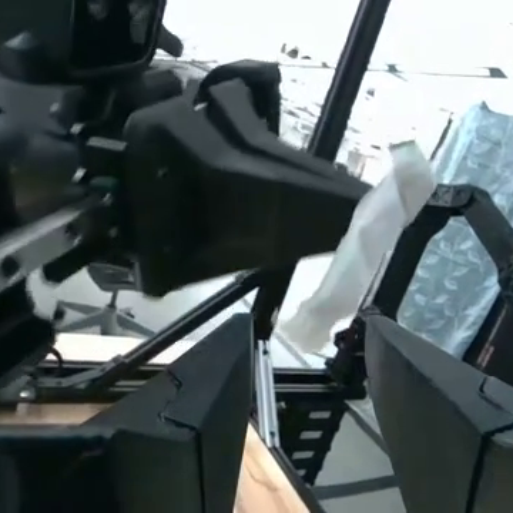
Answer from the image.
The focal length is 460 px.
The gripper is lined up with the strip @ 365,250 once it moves 1.5 centimetres right and 1.7 centimetres up.
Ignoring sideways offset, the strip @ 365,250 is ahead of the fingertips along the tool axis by 1.7 centimetres.
